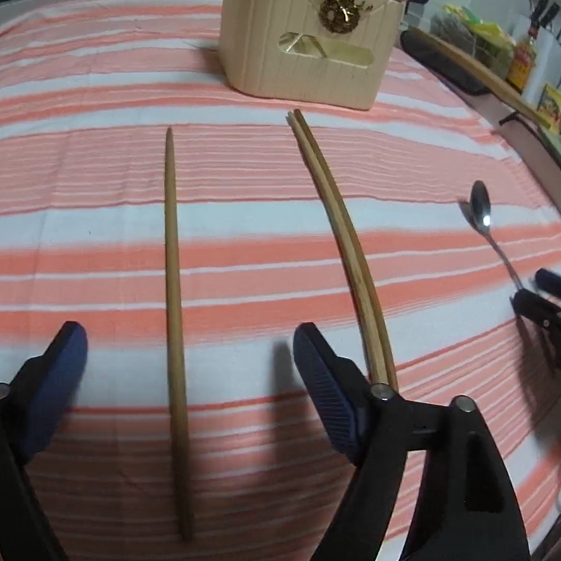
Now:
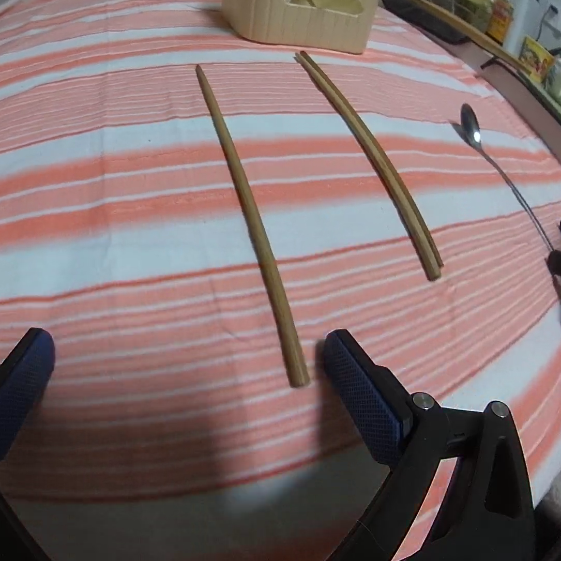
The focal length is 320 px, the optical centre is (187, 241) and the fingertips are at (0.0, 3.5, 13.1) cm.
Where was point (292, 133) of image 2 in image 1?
[255, 231]
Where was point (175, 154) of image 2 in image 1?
[111, 255]
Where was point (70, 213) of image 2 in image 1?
out of view
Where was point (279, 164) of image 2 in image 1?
[227, 278]
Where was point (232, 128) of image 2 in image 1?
[184, 222]
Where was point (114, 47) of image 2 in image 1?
[90, 95]
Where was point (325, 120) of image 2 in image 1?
[302, 210]
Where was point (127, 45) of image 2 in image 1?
[105, 94]
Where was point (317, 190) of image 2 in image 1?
[264, 315]
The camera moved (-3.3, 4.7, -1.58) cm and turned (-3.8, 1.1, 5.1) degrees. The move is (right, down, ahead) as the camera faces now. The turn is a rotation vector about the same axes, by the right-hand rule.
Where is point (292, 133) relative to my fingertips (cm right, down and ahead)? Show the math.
Same point in image 1: (255, 231)
Lens distortion: too large to triangulate
Depth ≈ 18.1 cm
Right of the camera ≈ 6.4 cm
Down from the camera ≈ -6.6 cm
Offset = (right, down, depth) - fingertips = (6.4, -6.6, 18.1) - (0.0, 3.5, 13.1) = (6.4, -10.1, 5.0) cm
Would closing now pinch that exact spot? no
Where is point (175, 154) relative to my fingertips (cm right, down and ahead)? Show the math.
Same point in image 1: (111, 255)
Lens distortion: small
With the camera's turn undone = (111, 255) rotated by (3.8, -1.1, -5.1) degrees = (105, 241)
Parallax in y = 241 - 154 = 87 px
Pixels from centre = 241 - 241 = 0 px
Depth = (focal length * move down - pixels from centre * move ahead) / parallax = (320 * 4.7 - 0 * (-1.58)) / 87 = (1504 - 0) / 87 = 1504 / 87 = 17.3 cm
Right of the camera = (x - centre x) * depth / focal length = (175 - 187) * 17.3 / 320 = -0.6 cm
Down from the camera = (y - centre y) * depth / focal length = (154 - 241) * 17.3 / 320 = -4.7 cm
Offset = (right, down, depth) - fingertips = (-0.6, -4.7, 17.3) - (0.0, 3.5, 13.1) = (-0.6, -8.2, 4.2) cm
Would closing now pinch that exact spot? no
